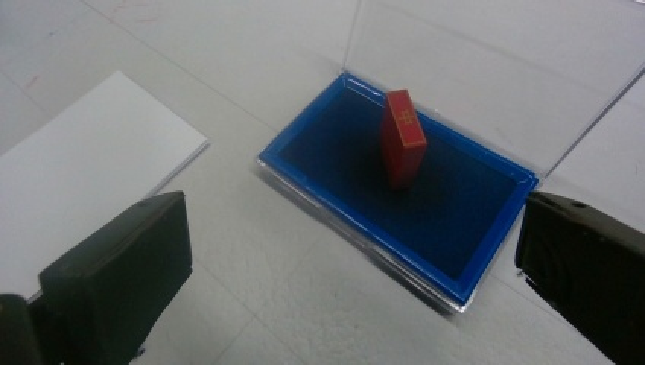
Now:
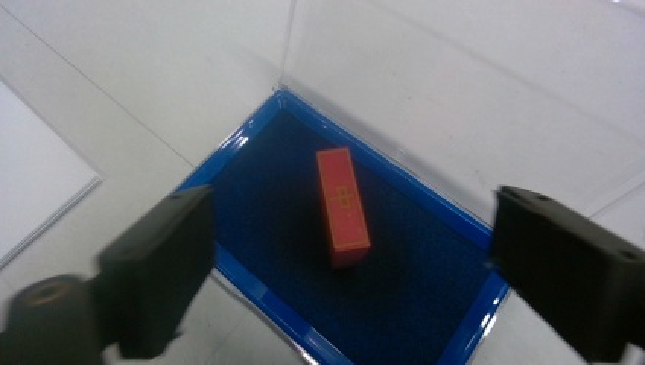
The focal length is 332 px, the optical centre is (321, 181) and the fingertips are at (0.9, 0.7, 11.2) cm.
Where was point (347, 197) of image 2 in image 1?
[409, 117]
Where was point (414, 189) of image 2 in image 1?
[450, 135]
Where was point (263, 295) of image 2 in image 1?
[342, 207]
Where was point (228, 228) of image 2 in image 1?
[312, 165]
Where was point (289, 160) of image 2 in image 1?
[354, 120]
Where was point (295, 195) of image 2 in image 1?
[359, 144]
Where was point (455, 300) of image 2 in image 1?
[487, 210]
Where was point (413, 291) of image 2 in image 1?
[454, 204]
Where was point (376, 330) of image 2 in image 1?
[428, 230]
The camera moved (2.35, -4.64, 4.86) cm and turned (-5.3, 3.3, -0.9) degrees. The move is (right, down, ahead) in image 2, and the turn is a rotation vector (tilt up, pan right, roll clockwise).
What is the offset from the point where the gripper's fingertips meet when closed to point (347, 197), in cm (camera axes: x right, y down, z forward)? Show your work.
In image 1: (409, 117)
Lens distortion: small
With the camera's turn undone = (409, 117) rotated by (5.3, -3.3, 0.9) degrees = (392, 87)
Disparity in y = 87 - 197 = -110 px
Pixels from centre = 87 - 181 = -94 px
Depth = (focal length · move down - pixels from centre · move ahead) / disparity = (332 · (-4.64) - (-94) · 4.86) / (-110) = (-1540.48 - (-456.84)) / (-110) = -1083.64 / (-110) = 9.9 cm
Right of the camera = (x - centre x) · depth / focal length = (347 - 321) · 9.9 / 332 = 0.8 cm
Down from the camera = (y - centre y) · depth / focal length = (197 - 181) · 9.9 / 332 = 0.5 cm
Offset = (right, down, depth) - fingertips = (0.8, 0.5, 9.9) - (0.9, 0.7, 11.2) = (-0.1, -0.2, -1.3) cm
Would closing now pinch that exact spot? yes
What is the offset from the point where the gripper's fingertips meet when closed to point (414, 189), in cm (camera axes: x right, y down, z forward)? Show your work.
In image 1: (450, 135)
Lens distortion: small
With the camera's turn undone = (450, 135) rotated by (5.3, -3.3, 0.9) degrees = (431, 106)
Disparity in y = 106 - 189 = -83 px
Pixels from centre = 106 - 181 = -75 px
Depth = (focal length · move down - pixels from centre · move ahead) / disparity = (332 · (-4.64) - (-75) · 4.86) / (-83) = (-1540.48 - (-364.5)) / (-83) = -1175.98 / (-83) = 14.2 cm
Right of the camera = (x - centre x) · depth / focal length = (414 - 321) · 14.2 / 332 = 4.0 cm
Down from the camera = (y - centre y) · depth / focal length = (189 - 181) · 14.2 / 332 = 0.3 cm
Offset = (right, down, depth) - fingertips = (4.0, 0.3, 14.2) - (0.9, 0.7, 11.2) = (3.1, -0.4, 3.0) cm
Would closing now pinch that exact spot? no
